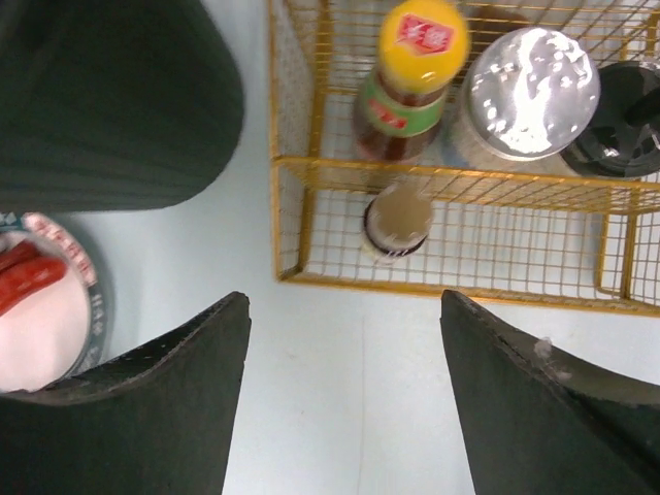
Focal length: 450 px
Were this image turned on its side clockwise, would the small bottle @ (398, 213) be shown below or above the shaker @ (529, 97)?
above
Sweeping the small bottle @ (398, 213) away from the shaker @ (529, 97) means moving it which way in the image, left or right?
left
